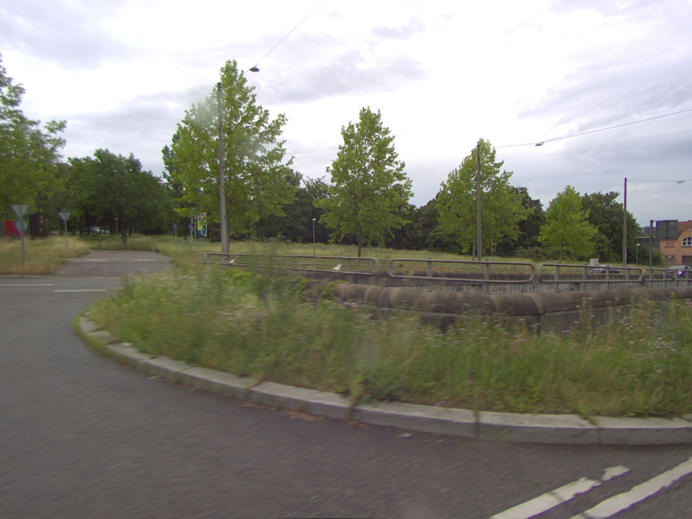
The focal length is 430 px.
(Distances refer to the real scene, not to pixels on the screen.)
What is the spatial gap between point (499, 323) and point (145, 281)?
651 centimetres

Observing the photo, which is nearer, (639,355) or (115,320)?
(639,355)

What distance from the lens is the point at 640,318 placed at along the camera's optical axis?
6.27 m

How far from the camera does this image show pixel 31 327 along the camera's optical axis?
7.30 m

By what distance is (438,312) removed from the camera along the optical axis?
5.63m

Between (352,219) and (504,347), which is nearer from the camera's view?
(504,347)

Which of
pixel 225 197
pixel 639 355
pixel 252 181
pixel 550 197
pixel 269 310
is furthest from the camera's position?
pixel 550 197

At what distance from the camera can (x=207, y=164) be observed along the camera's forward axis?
90.8 ft

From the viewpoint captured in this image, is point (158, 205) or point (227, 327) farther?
point (158, 205)

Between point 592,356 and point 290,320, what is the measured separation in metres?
3.42

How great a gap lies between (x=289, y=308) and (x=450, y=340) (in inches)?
75.2

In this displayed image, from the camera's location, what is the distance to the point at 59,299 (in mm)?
11022

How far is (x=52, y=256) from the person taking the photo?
89.3ft

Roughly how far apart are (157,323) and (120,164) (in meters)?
56.2

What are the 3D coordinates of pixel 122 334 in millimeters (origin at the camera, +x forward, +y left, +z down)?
(6043, 3236, 1048)

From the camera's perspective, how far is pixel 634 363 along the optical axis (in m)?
4.58

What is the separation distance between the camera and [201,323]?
5299mm

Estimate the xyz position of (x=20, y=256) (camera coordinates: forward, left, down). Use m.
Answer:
(25.04, 19.60, -0.16)

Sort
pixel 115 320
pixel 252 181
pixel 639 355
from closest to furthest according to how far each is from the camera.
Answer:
pixel 639 355
pixel 115 320
pixel 252 181

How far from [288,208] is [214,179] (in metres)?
32.2

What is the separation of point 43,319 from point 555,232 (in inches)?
2205

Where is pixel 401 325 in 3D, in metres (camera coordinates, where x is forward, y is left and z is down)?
(4.83, -0.62, 0.72)

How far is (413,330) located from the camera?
506 cm
